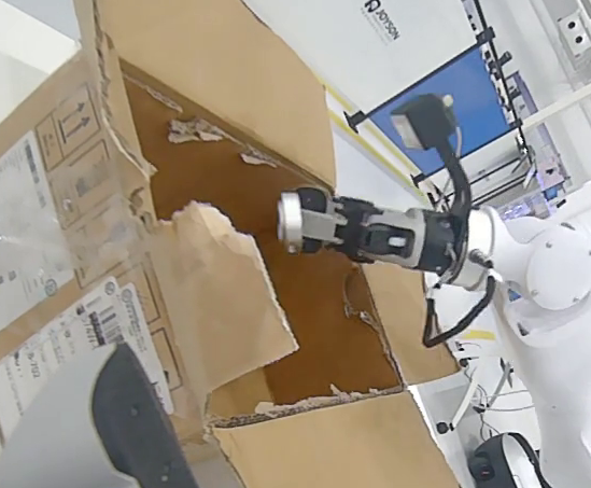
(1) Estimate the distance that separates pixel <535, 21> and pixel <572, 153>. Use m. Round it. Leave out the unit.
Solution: 1.52
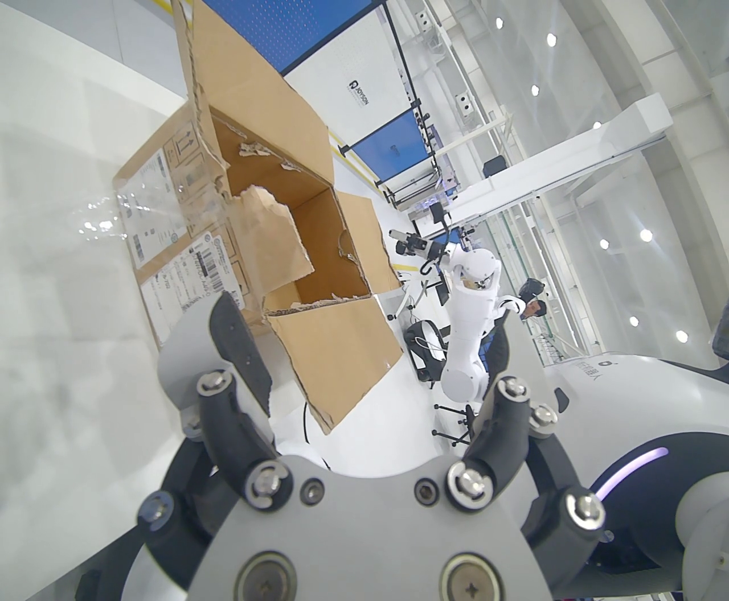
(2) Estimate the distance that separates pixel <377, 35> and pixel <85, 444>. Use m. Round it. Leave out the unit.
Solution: 3.02
